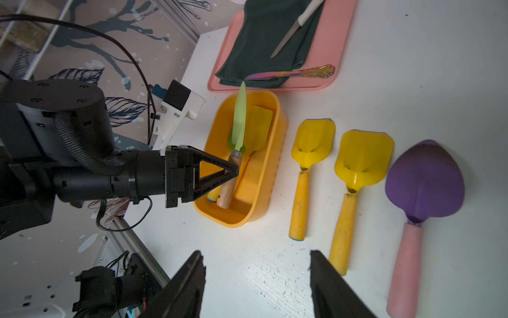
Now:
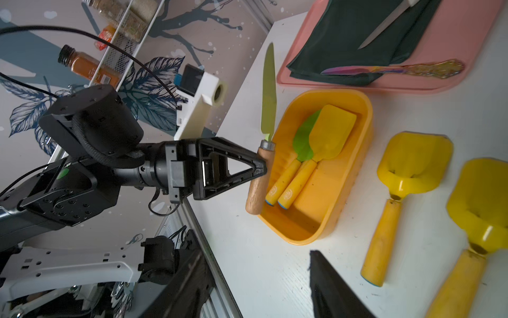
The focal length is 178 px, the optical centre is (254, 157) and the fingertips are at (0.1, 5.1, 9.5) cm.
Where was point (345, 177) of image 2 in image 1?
[266, 160]
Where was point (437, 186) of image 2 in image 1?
[328, 154]
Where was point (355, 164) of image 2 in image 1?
[276, 150]
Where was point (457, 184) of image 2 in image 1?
[339, 151]
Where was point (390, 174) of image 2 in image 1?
[298, 152]
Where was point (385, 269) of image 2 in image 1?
[305, 226]
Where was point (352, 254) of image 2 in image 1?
[283, 223]
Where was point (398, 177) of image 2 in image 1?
[304, 153]
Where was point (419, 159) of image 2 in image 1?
[315, 138]
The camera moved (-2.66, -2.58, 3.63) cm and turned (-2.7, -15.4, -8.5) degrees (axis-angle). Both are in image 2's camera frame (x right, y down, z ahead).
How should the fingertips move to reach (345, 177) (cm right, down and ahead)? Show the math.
In image 1: (266, 160)
Lens distortion: small
With the camera's turn undone = (266, 160) rotated by (2.7, 15.4, 8.5) degrees = (316, 157)
Parallax in x = 316 - 345 = -29 px
Pixels from centre = 316 - 254 = 62 px
Depth = (focal length × move right - pixels from centre × move ahead) / parallax = (178 × (-2.66) - 62 × 3.63) / (-29) = (-473.48 - 225.06) / (-29) = -698.54 / (-29) = 24.1 cm
Right of the camera ≈ 12.4 cm
Down from the camera ≈ 2.5 cm
Offset = (right, down, depth) - fingertips = (12.4, 2.5, 24.1) - (0.1, 5.1, 9.5) = (12.3, -2.6, 14.6) cm
Would the fingertips close on that exact spot? no
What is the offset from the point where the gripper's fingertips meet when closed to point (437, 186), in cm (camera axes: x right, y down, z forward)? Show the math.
In image 1: (328, 154)
Lens distortion: small
With the camera's turn undone = (328, 154) rotated by (2.7, 15.4, 8.5) degrees = (393, 161)
Parallax in x = 393 - 437 = -44 px
Pixels from centre = 393 - 254 = 139 px
Depth = (focal length × move right - pixels from centre × move ahead) / parallax = (178 × (-2.66) - 139 × 3.63) / (-44) = (-473.48 - 504.57) / (-44) = -978.05 / (-44) = 22.2 cm
Right of the camera ≈ 22.9 cm
Down from the camera ≈ 3.4 cm
Offset = (right, down, depth) - fingertips = (22.9, 3.4, 22.2) - (0.1, 5.1, 9.5) = (22.8, -1.7, 12.7) cm
Would the fingertips close on that exact spot? no
